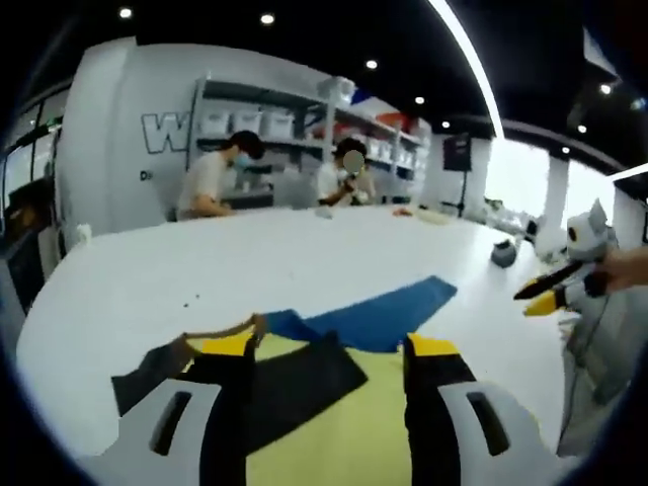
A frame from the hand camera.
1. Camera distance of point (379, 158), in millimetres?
3150 mm from the camera.
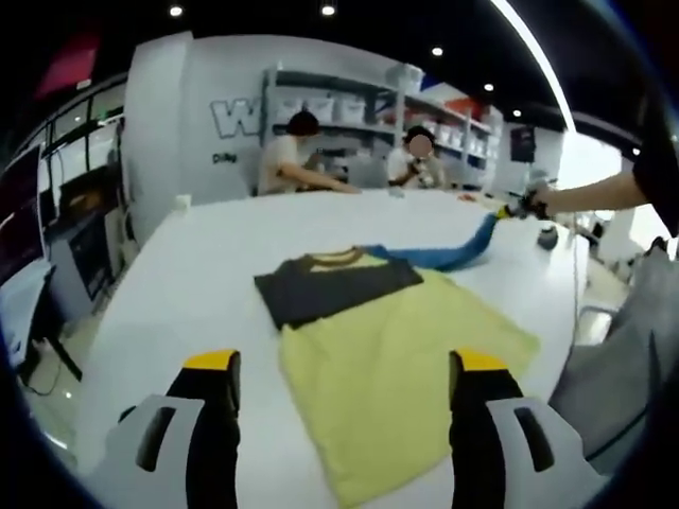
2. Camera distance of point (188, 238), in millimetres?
561 mm from the camera.
